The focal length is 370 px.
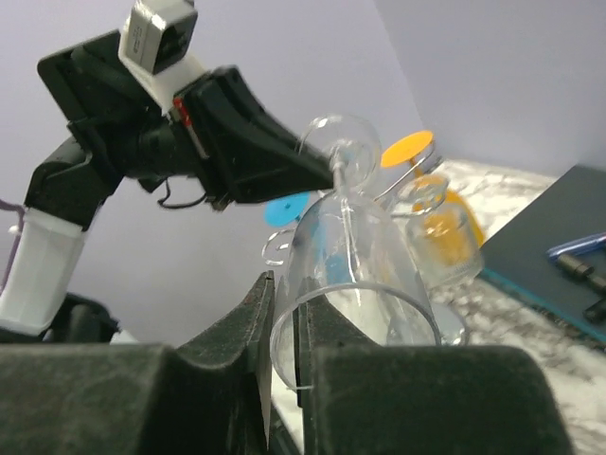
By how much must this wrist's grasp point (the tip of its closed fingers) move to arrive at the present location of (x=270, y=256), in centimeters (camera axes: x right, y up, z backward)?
(-8.0, -4.4, -75.2)

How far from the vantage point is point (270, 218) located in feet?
1.778

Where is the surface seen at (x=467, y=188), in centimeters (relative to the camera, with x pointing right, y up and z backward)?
(38.2, 10.0, -87.5)

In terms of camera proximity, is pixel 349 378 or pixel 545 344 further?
pixel 545 344

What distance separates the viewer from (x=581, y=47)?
1.857 feet

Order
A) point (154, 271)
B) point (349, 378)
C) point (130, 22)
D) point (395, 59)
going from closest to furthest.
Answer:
point (349, 378) → point (130, 22) → point (154, 271) → point (395, 59)

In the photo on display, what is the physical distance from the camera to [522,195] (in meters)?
0.773

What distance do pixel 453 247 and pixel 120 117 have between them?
0.355m

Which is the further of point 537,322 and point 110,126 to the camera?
point 537,322

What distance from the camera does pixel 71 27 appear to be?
601 mm

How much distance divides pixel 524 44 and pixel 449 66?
17.8 centimetres

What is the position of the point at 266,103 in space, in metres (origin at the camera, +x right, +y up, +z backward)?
(-0.084, 0.268, -0.787)

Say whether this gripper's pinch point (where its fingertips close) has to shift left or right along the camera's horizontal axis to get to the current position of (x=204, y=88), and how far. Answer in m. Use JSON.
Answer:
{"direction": "left", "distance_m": 0.067}

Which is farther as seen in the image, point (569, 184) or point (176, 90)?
point (569, 184)

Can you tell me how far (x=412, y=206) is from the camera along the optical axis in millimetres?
400

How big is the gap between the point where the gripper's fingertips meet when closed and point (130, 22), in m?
0.212

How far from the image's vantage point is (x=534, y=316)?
584 millimetres

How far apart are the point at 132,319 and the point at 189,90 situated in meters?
0.677

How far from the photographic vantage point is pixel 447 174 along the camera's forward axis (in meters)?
0.948

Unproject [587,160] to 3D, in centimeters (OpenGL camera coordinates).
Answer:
(52.5, 13.0, -68.3)

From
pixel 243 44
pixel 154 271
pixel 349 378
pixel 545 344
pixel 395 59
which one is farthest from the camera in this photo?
pixel 395 59

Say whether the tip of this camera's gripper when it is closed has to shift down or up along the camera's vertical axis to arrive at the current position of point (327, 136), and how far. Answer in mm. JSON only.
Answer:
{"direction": "up", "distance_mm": 95}

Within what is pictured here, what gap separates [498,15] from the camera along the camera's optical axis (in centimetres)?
63.3

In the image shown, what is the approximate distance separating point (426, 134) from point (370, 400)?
483 mm

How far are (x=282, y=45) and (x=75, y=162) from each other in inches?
22.32

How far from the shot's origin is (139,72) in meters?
0.263

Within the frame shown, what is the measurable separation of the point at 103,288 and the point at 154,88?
0.611 m
